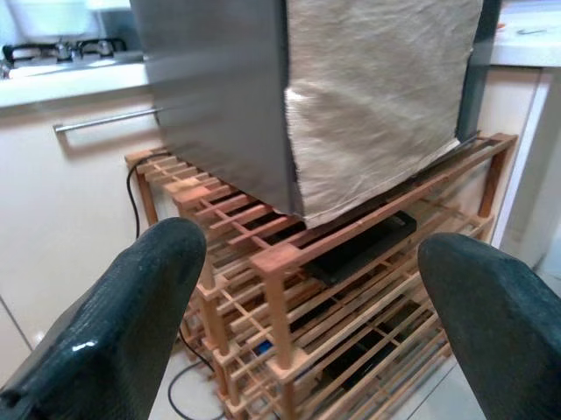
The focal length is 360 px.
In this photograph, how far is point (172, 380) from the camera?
0.934 meters

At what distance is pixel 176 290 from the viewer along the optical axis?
83 millimetres

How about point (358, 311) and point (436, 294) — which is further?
point (358, 311)

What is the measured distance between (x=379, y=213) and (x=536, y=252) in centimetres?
93.2

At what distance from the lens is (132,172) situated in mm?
745

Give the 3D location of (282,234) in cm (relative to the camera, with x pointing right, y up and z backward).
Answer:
(-0.1, -3.2, -47.1)

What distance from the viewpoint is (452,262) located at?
0.286 ft

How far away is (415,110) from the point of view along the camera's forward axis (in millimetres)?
454

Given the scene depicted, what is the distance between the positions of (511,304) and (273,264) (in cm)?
33.8

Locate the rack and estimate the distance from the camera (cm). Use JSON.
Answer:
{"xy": [289, 263], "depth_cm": 40.1}

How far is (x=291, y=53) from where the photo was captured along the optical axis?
34.5 centimetres

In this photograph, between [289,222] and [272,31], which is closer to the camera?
[272,31]

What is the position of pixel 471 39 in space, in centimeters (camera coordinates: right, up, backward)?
(26.0, 23.6, -49.0)

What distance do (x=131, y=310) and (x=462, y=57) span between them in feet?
1.828

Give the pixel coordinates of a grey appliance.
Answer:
(218, 96)

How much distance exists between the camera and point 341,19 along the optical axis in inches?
13.43

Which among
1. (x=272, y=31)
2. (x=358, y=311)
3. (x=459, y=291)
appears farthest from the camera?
(x=358, y=311)

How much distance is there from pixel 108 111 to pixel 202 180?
0.258m

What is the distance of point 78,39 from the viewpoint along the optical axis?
86.5 centimetres
